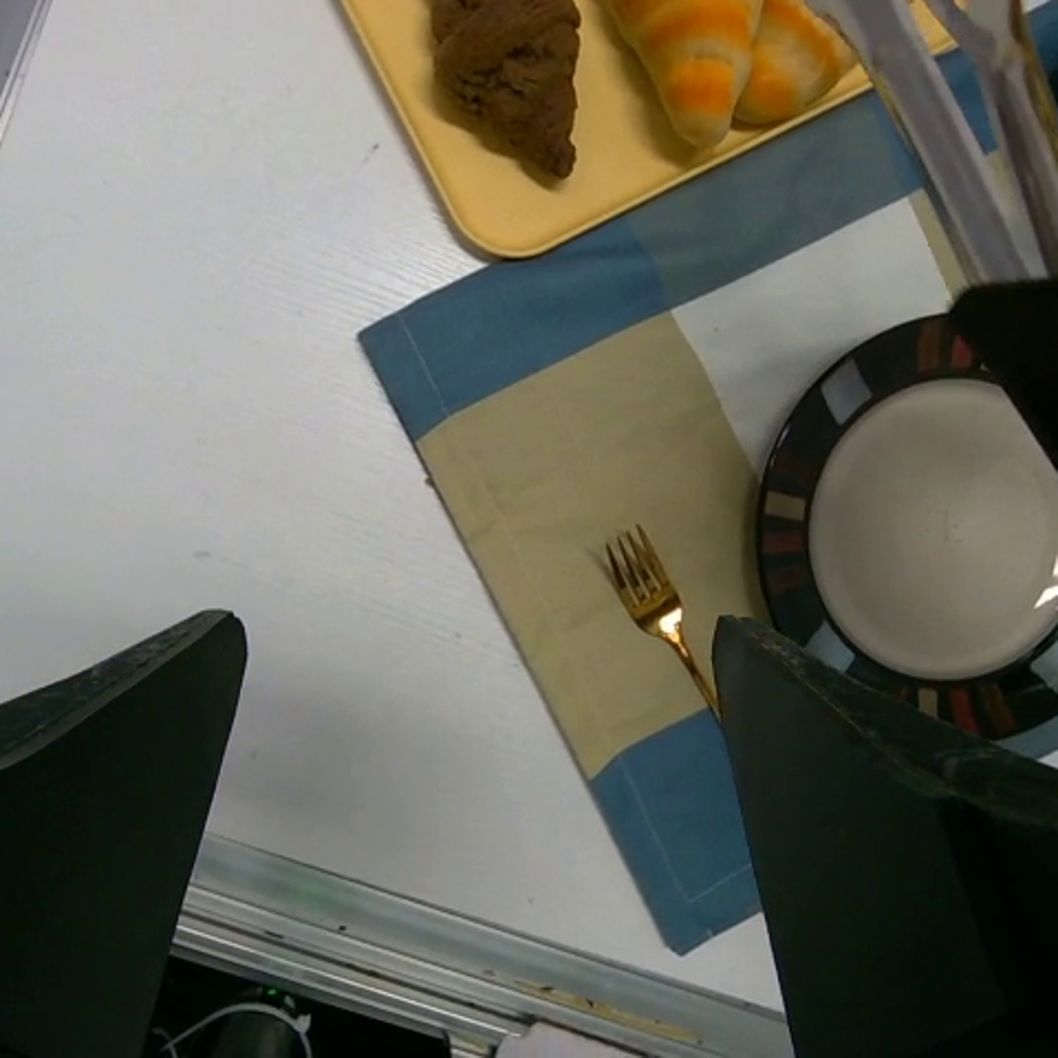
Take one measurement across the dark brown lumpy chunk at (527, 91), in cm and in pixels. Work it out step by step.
Physical span ~ 6.2 cm
Edge pixels: (444, 91), (574, 91)
Span in the image = 574 - 444 = 130 px
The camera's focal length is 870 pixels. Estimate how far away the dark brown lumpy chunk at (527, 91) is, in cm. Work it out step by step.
Distance = focal length * physical span / span in the image = 870 * 6.2 / 130 = 41.5 cm
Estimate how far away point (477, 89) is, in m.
0.400
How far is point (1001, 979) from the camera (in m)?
0.068
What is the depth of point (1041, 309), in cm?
24.7
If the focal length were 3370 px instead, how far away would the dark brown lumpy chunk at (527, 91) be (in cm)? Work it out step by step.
Distance = focal length * physical span / span in the image = 3370 * 6.2 / 130 = 160.7 cm
